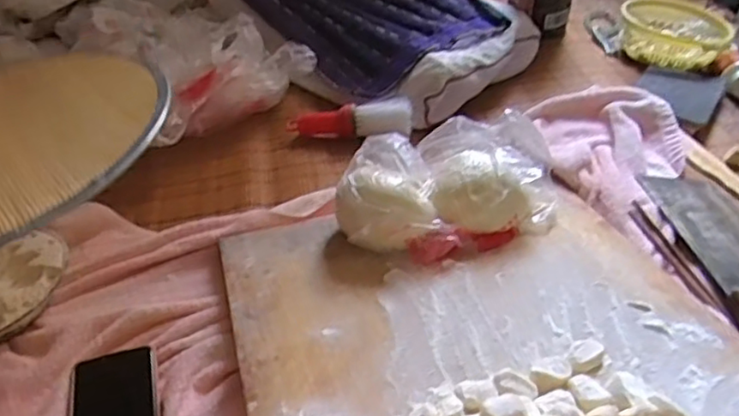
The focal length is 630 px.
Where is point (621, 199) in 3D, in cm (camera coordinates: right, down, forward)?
(26.6, -0.8, 69.8)

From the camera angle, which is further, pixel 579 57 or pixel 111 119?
pixel 579 57

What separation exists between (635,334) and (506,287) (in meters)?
0.11

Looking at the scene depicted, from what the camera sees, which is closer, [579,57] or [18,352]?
[18,352]

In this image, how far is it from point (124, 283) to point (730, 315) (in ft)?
1.89

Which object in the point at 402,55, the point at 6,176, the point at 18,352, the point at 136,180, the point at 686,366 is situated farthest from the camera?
the point at 402,55

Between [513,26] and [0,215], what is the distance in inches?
30.34

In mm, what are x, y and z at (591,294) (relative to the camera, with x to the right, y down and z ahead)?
(193, 77, 567)

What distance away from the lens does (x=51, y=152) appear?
1.527 feet

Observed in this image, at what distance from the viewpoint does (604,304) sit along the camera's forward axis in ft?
1.82

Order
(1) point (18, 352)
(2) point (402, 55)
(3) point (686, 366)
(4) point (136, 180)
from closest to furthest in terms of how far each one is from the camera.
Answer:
(3) point (686, 366), (1) point (18, 352), (4) point (136, 180), (2) point (402, 55)

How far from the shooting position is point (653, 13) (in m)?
1.08

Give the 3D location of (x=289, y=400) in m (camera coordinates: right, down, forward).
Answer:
(-0.061, 0.145, 0.467)

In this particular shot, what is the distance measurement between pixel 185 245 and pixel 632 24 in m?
0.76

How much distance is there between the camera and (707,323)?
534mm

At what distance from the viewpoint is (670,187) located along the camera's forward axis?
2.410ft

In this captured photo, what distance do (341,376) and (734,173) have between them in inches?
22.04

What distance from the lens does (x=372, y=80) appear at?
93.7 cm

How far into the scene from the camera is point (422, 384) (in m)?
0.48

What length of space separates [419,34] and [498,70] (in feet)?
0.41

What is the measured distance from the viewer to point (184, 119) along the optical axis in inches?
32.31

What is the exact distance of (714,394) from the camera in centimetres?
46.6
